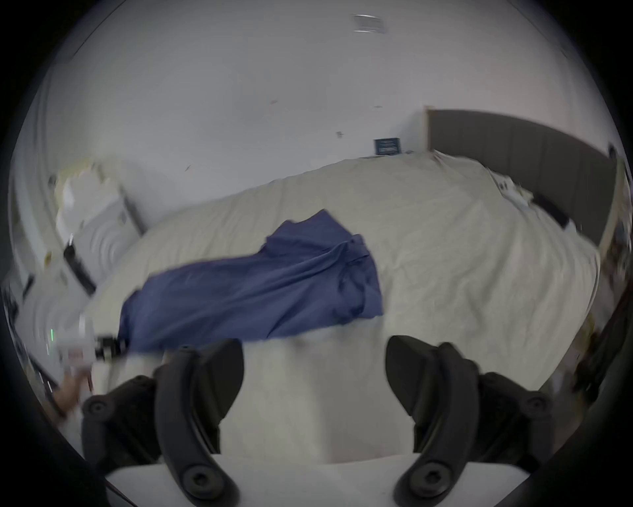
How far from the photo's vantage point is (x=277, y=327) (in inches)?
9.68

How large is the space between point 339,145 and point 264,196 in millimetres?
611

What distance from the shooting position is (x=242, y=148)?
3.147 feet

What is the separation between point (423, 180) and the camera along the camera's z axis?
57.0 centimetres

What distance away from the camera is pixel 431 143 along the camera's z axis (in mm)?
900

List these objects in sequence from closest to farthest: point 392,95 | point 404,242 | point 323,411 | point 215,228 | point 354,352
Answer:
point 323,411 → point 354,352 → point 404,242 → point 215,228 → point 392,95

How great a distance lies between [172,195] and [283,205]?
1.032 meters

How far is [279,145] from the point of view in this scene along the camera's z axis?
983mm

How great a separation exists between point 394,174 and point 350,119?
1.839ft

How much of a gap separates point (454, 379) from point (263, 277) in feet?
1.066

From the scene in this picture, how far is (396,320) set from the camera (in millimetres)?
230

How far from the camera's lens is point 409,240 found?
13.79 inches

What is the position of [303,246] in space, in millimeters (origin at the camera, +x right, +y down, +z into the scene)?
(-27, -16, 374)

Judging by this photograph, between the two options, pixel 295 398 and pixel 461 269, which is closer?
pixel 295 398

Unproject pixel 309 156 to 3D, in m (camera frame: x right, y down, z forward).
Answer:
(-0.043, -0.592, 1.046)

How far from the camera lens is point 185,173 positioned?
0.977m

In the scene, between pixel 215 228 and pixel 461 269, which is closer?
pixel 461 269

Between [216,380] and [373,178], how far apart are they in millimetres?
752

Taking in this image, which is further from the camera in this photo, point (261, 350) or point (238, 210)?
point (238, 210)

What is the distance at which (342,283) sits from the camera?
290mm

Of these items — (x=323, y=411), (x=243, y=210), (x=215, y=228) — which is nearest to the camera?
(x=323, y=411)

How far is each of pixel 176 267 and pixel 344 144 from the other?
3.543 feet

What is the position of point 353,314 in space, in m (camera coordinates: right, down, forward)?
(0.050, 0.081, 0.243)
